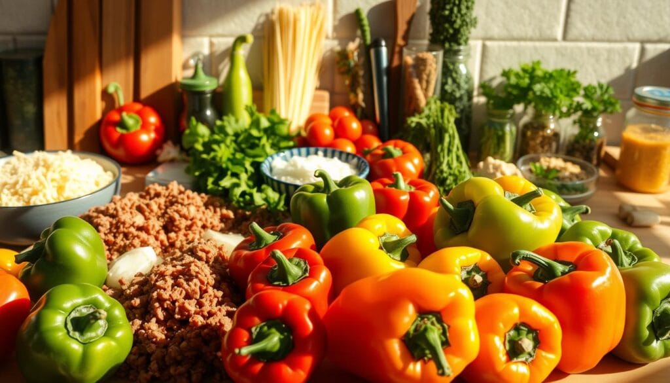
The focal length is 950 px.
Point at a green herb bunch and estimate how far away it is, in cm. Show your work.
Location: (238, 157)
Opposite edges: (183, 145), (293, 146)
Size in the image = √((293 − 183)² + (146 − 145)²) = 110 px
Real size ≈ 12.6 cm
Distance = focal length × real size / size in the image = 950 × 12.6 / 110 = 108.8 cm
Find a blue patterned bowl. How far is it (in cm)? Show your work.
Location: (306, 152)
Opposite edges: (262, 172), (362, 158)
Size in the image = √((362 − 262)² + (172 − 158)²) = 101 px
Real size ≈ 11.7 cm
Distance = focal length × real size / size in the image = 950 × 11.7 / 101 = 110.0 cm
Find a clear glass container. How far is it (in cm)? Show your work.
Location: (458, 89)
Opposite edges: (453, 48), (466, 151)
Size in the image = √((466 − 453)² + (151 − 48)²) = 104 px
Real size ≈ 12.9 cm
Distance = focal length × real size / size in the image = 950 × 12.9 / 104 = 117.8 cm
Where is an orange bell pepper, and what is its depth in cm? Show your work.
Location: (574, 297)
Opposite edges: (540, 247), (609, 351)
Size in the image = √((609 − 540)² + (351 − 247)²) = 125 px
Real size ≈ 10.1 cm
Distance = focal length × real size / size in the image = 950 × 10.1 / 125 = 76.8 cm
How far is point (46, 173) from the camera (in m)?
0.987
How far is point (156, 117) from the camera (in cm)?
121.2
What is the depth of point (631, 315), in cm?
80.1
